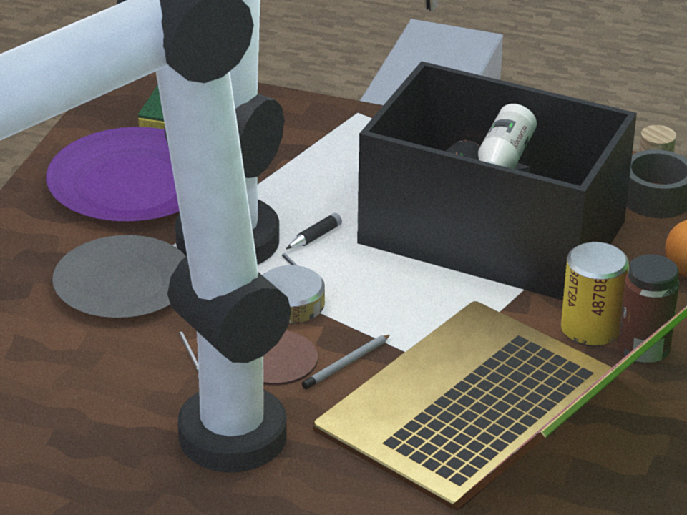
**Question:** What is the depth value of the jar at (648, 305) in feet? Digits only.
**Answer:** 7.9

**Question:** Looking at this photo, what's the depth of the point at (268, 198) in feet? Digits only.
**Answer:** 9.0

**Question:** How much is the distance from the plate at (117, 275) to the jar at (648, 305) in feet? Digits only.
**Answer:** 2.2

**Question:** Is distance camera to the plate at (117, 275) smaller than 4 ft?
**Answer:** No.

**Question:** Give me the range from the camera to the point at (499, 242). I need it in feet. Digits only.
**Answer:** 8.4

**Question:** Work out how far the pen at (344, 361) is from the camera's viewpoint. I need it in feet. Digits only.
**Answer:** 8.0

